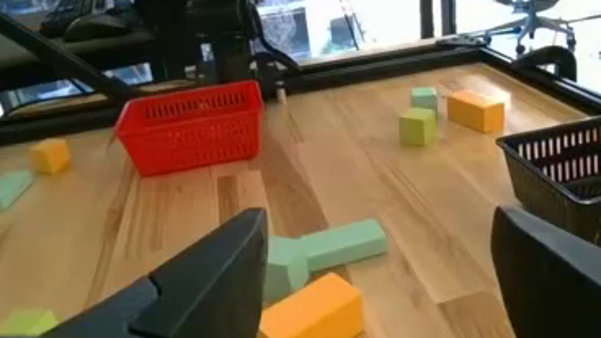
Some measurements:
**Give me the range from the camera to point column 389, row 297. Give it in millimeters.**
roughly 356 millimeters

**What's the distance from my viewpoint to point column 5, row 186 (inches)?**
roughly 22.8 inches

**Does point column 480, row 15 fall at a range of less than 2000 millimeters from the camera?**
no

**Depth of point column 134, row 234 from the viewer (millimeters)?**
roughly 473 millimeters

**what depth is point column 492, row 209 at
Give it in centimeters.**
roughly 43.2 centimeters

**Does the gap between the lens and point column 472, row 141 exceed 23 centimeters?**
yes

